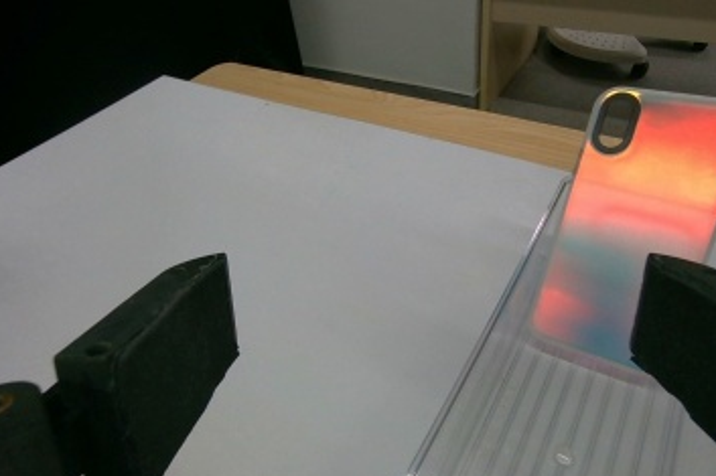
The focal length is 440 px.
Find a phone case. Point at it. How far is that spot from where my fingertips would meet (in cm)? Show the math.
Where the fingertips would meet: at (427, 267), depth ≈ 11.2 cm
Phone case: at (654, 177), depth ≈ 22.5 cm
Ahead = object depth - fingertip depth = 22.5 - 11.2 = 11.3 cm
Right of the fingertips ≈ 12.6 cm
Down from the fingertips ≈ -4.0 cm
Total distance = sqrt(ahead^2 + right^2 + down^2) = sqrt(11.3^2 + 12.6^2 + (-4.0)^2) = 17.4 cm
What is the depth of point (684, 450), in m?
0.212
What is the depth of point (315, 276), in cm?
31.6
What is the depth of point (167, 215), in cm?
38.3
